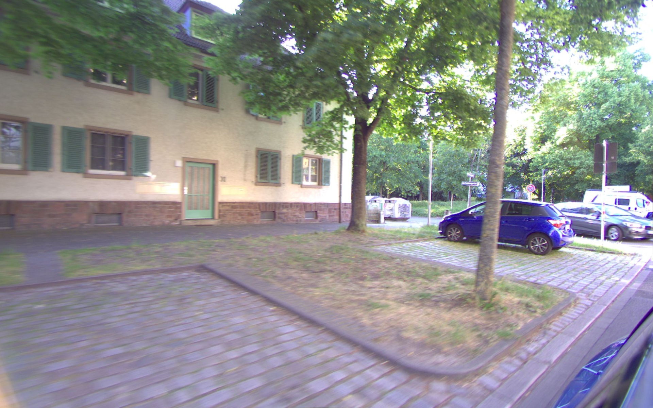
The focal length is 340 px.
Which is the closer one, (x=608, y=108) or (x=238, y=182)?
(x=238, y=182)

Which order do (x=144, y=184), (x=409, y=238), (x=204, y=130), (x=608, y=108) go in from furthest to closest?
(x=608, y=108), (x=204, y=130), (x=144, y=184), (x=409, y=238)

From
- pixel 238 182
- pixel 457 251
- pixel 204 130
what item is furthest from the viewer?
pixel 238 182

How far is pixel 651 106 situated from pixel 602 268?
126 feet

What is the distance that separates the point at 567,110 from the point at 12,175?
147 ft

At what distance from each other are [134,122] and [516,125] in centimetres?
4559

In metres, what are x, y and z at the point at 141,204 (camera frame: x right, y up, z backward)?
(-6.27, -0.13, -11.72)

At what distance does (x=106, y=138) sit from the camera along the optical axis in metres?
11.1

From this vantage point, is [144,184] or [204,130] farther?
[204,130]

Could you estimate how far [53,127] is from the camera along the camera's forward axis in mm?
10104

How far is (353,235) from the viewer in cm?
1090

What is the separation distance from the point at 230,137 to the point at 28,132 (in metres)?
6.34

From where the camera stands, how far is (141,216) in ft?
38.5

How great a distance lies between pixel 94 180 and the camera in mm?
10848

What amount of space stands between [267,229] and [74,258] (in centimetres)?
645

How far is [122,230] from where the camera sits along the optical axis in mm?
10322

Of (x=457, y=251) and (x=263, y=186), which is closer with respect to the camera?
(x=457, y=251)

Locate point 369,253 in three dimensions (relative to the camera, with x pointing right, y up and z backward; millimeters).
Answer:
(1129, -1210, -7983)

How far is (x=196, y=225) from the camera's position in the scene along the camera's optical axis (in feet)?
40.5

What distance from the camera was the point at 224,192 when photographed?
13.7 metres

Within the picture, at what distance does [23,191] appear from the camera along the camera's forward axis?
9728mm

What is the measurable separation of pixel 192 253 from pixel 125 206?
5.83 meters

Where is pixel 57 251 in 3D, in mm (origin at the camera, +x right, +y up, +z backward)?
(-5328, -1002, -6807)
